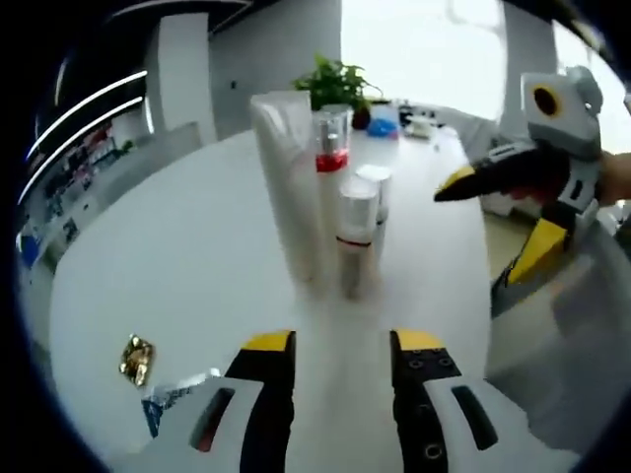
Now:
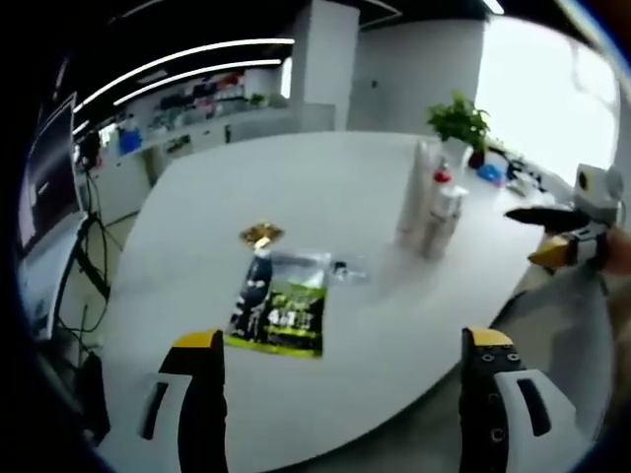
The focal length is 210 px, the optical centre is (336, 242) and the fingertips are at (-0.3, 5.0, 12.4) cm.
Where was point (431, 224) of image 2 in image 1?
[347, 254]
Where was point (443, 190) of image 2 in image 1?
[345, 188]
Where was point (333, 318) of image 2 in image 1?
out of view
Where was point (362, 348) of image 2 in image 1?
out of view
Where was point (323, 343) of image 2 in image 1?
out of view
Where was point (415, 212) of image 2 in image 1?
[309, 246]
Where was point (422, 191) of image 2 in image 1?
[305, 207]
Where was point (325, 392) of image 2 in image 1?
out of view
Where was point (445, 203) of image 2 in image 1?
[358, 212]
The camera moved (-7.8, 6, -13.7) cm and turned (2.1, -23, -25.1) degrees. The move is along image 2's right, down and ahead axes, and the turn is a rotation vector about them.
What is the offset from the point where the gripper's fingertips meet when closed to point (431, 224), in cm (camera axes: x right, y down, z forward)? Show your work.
In image 1: (347, 254)
Lens distortion: small
With the camera's turn undone = (347, 254) rotated by (-2.1, 23, 25.1) degrees = (427, 287)
Parallax in y = 287 - 224 = 63 px
Pixels from centre = 287 - 242 = 45 px
Depth = (focal length · move down - pixels from centre · move ahead) / parallax = (210 · 6 - 45 · (-13.7)) / 63 = (1260 - (-616.5)) / 63 = 1876.5 / 63 = 29.8 cm
Right of the camera ≈ 14.6 cm
Down from the camera ≈ -2.8 cm
From the fingertips = (right, down, depth) - fingertips = (14.6, -2.8, 29.8) - (-0.3, 5.0, 12.4) = (14.9, -7.8, 17.4) cm
Would the fingertips close on that exact spot? no
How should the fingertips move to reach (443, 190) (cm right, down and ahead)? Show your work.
In image 1: (345, 188)
Lens distortion: too large to triangulate
Depth by eye ≈ 26.1 cm
Right of the camera ≈ 15.0 cm
Down from the camera ≈ -7.3 cm
From the fingertips = (right, down, depth) - fingertips = (15.0, -7.3, 26.1) - (-0.3, 5.0, 12.4) = (15.3, -12.3, 13.7) cm
Would the fingertips close on that exact spot? no
